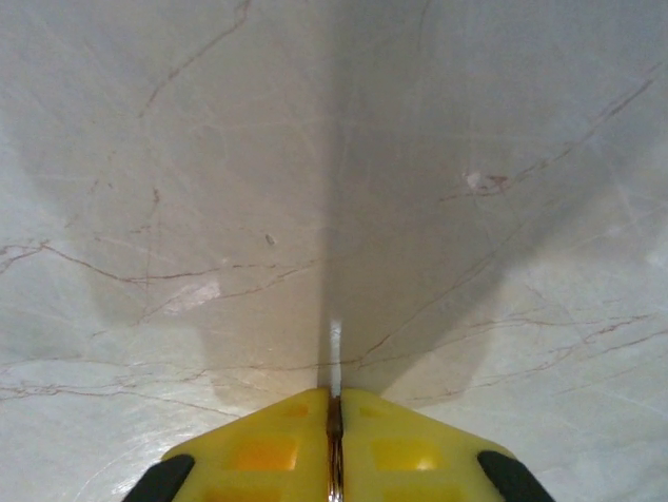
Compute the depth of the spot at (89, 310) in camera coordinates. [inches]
3.1
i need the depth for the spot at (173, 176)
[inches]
2.6
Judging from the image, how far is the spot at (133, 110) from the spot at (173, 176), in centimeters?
1.1
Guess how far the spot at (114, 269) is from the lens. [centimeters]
7.4
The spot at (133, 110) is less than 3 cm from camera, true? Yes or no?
No
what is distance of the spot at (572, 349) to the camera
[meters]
0.085
